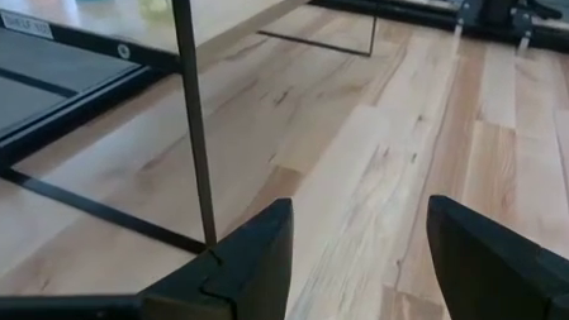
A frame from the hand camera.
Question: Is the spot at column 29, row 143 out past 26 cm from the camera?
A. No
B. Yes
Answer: B

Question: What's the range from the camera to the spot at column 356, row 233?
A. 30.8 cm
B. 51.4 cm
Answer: A

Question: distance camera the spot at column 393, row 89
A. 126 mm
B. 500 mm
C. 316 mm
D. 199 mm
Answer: B

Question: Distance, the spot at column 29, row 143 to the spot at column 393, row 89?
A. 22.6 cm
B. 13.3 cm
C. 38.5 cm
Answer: C

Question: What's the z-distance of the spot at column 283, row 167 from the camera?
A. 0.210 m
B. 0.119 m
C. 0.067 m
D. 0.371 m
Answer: D

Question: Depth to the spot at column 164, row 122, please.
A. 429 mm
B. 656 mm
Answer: A

